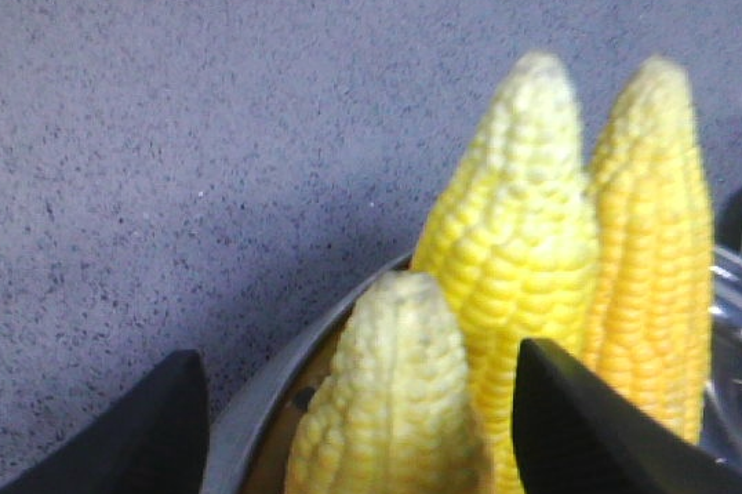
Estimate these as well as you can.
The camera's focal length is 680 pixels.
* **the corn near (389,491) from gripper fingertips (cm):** 1.8
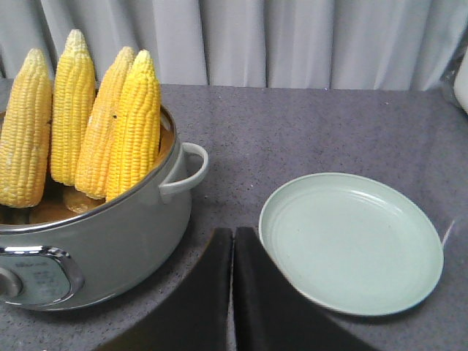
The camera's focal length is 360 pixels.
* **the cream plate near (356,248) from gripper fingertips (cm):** 34.1
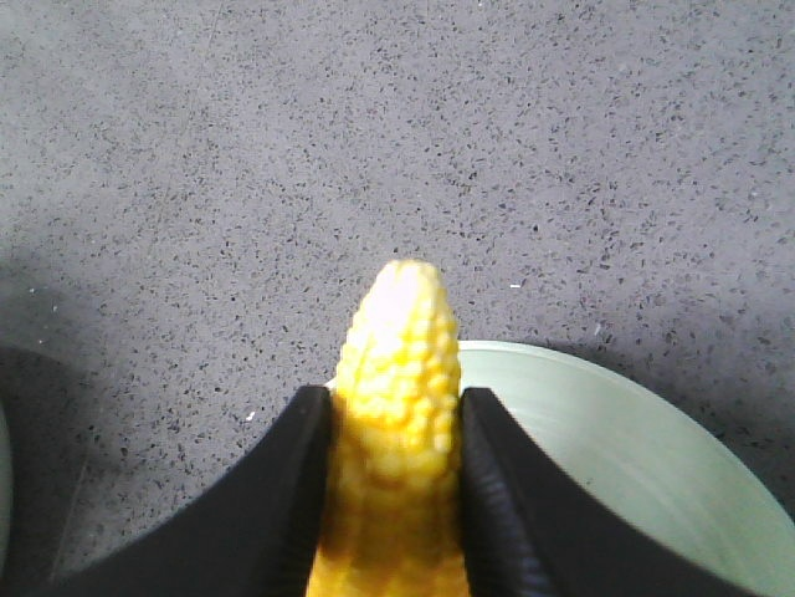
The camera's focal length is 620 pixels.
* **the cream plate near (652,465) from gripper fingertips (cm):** 10.2
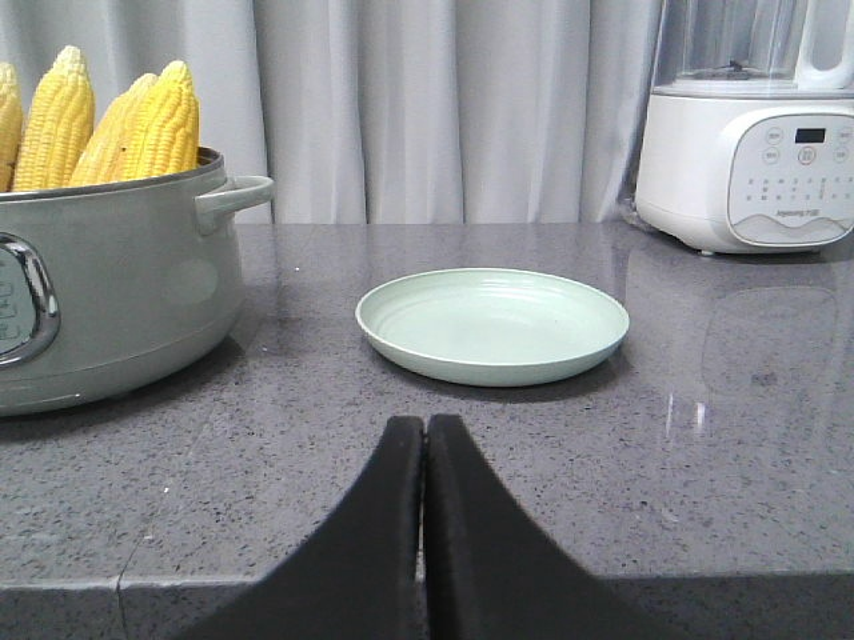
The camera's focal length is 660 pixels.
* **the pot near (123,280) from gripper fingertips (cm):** 31.0
